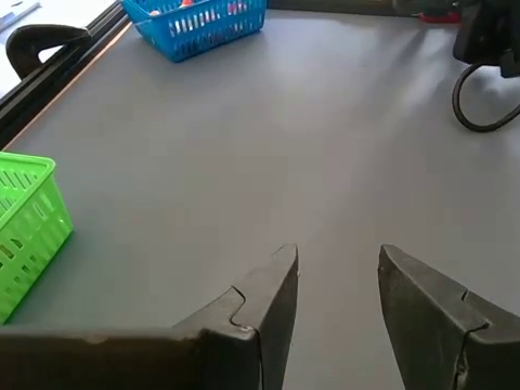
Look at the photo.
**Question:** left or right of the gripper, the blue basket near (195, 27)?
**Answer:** left

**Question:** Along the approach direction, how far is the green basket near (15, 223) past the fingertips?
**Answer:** 0.078 meters

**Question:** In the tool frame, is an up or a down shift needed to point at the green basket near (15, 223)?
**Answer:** down

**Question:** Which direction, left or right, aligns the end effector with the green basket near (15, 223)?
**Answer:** left

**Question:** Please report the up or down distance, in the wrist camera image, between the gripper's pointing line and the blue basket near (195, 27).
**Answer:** up by 0.100 meters

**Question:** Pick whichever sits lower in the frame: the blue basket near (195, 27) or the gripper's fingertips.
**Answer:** the gripper's fingertips

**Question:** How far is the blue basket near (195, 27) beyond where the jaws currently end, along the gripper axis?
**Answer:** 0.319 meters

